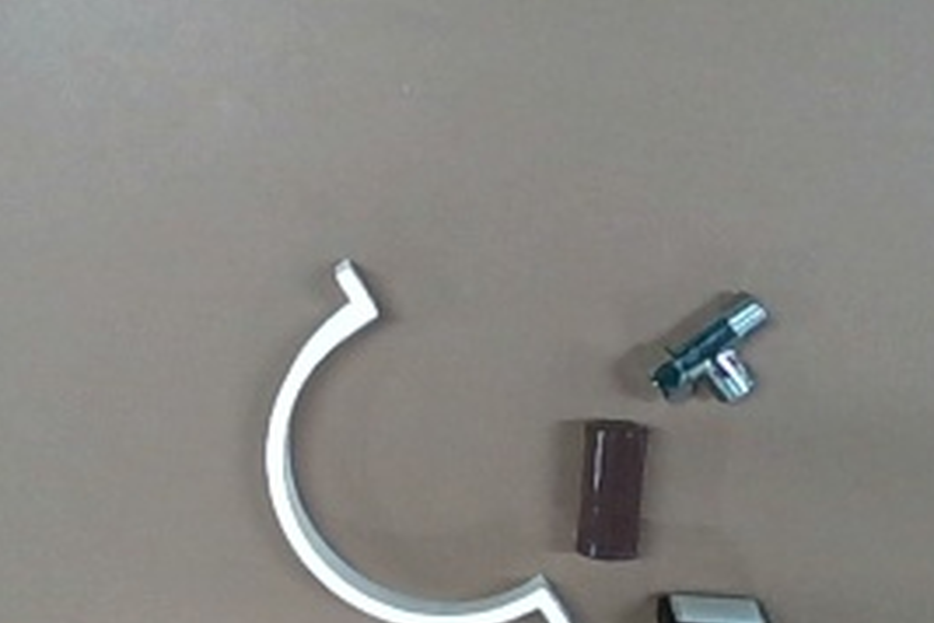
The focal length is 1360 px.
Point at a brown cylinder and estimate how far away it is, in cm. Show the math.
Pixel: (613, 484)
Opposite edges: (605, 559), (617, 423)
Size in the image = √((617 - 605)² + (559 - 423)²) = 137 px
Real size ≈ 6.2 cm
Depth = focal length × real size / size in the image = 1360 × 6.2 / 137 = 61.5 cm
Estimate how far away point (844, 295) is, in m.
0.618
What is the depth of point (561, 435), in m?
0.635
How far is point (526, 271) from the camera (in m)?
0.623
